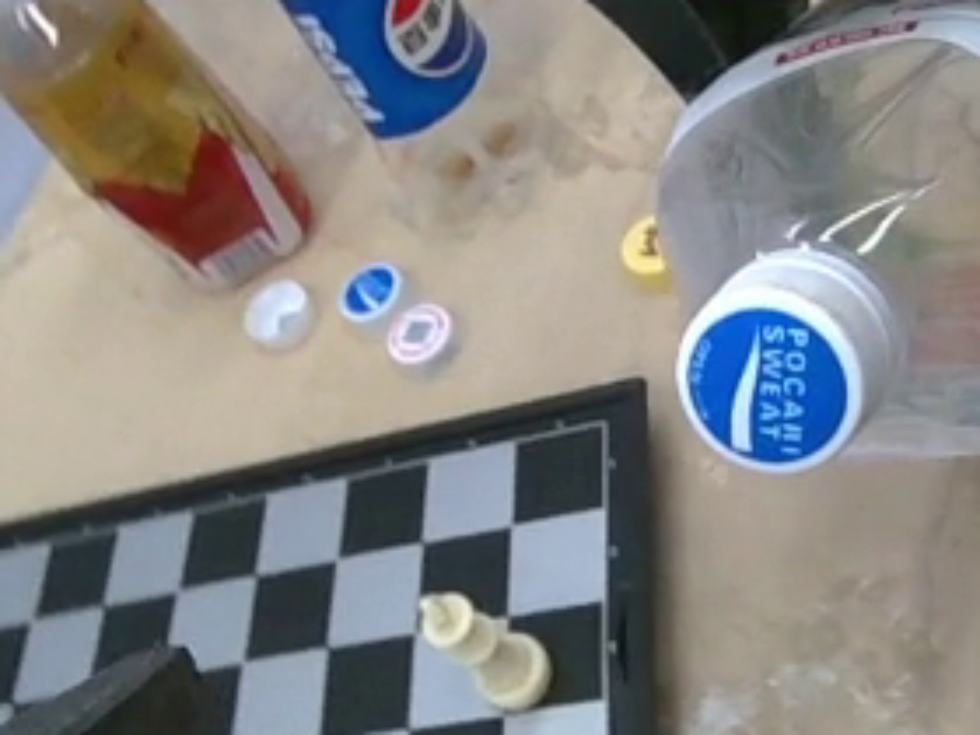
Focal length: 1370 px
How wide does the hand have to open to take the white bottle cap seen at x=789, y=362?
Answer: roughly 35 mm
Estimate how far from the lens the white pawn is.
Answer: Maybe 437 mm.
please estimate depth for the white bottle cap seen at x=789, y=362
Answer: Roughly 200 mm from the viewpoint.
